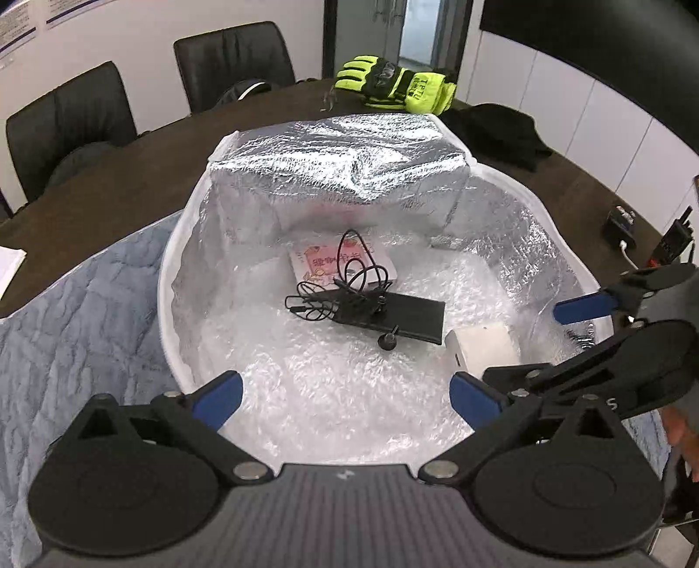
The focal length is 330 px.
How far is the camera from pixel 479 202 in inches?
13.13

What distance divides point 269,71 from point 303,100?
1.786ft

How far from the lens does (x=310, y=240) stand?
13.31 inches

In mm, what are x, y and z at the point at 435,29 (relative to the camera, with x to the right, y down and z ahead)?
(623, -1977, 1743)

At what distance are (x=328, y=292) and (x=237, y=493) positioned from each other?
262 mm

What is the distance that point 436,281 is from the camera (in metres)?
0.341

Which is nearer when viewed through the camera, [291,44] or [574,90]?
[574,90]

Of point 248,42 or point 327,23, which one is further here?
point 327,23

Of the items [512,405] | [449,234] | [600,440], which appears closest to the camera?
[600,440]

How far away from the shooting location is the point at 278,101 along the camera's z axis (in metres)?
0.749

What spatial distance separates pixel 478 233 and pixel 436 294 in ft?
0.313

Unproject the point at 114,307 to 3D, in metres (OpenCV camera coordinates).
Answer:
(-0.278, 0.011, 0.310)

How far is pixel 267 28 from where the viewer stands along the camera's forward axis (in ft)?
3.241

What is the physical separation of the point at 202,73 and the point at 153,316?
1117 mm

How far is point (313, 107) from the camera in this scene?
0.714m

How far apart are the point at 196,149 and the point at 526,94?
1942mm

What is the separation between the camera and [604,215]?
21.74 inches

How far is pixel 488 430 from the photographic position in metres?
0.074

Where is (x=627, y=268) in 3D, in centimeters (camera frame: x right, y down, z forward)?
(52.2, -5.4, 45.3)

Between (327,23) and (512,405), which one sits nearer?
(512,405)

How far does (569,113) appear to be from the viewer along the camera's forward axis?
1.361m

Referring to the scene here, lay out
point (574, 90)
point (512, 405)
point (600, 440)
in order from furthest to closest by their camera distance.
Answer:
point (574, 90) → point (512, 405) → point (600, 440)

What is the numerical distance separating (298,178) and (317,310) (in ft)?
0.407
